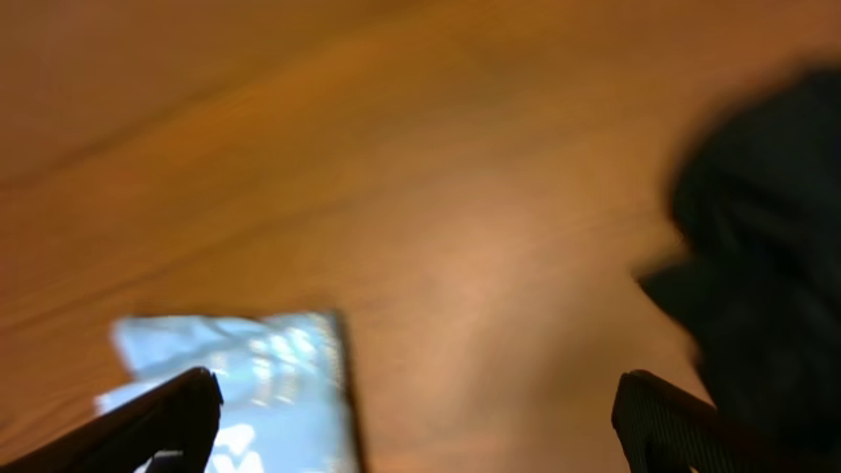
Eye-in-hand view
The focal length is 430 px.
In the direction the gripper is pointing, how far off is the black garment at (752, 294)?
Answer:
Looks like 16 centimeters.
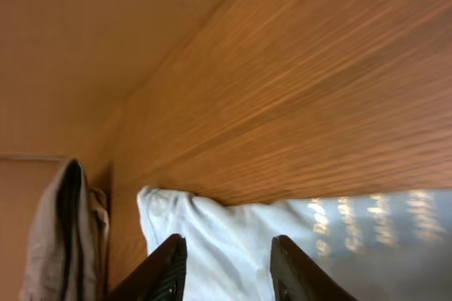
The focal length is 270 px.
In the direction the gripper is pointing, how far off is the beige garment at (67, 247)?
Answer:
Looks like 23 centimeters.
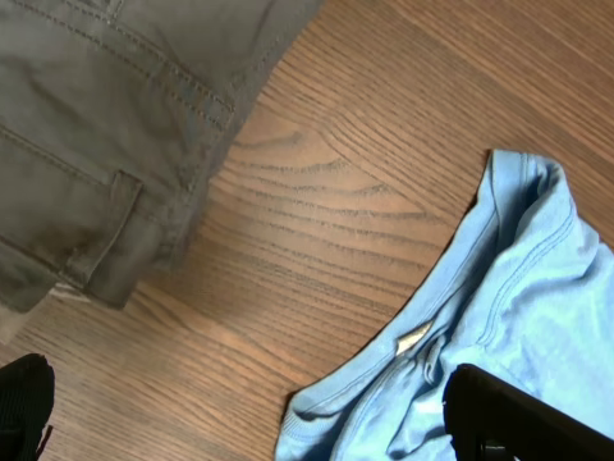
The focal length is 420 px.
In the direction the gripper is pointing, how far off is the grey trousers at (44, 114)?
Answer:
Looks like 9 centimeters.
